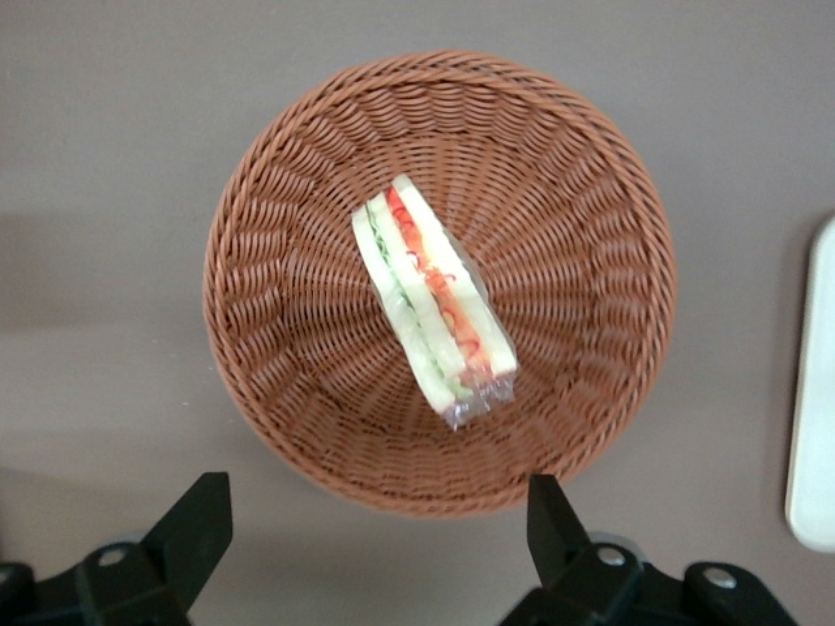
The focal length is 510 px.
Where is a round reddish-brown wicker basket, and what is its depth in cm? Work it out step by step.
Pixel: (523, 170)
Edge pixels: (242, 158), (637, 408)
Size in the image = sqrt((637 - 242)^2 + (408 - 158)^2) = 467 px
True size: about 28.8 cm
Distance from the camera = focal length * true size / size in the image = 510 * 28.8 / 467 = 31.5 cm
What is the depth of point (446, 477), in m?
0.357
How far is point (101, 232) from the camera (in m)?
0.362
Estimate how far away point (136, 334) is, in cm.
37.7
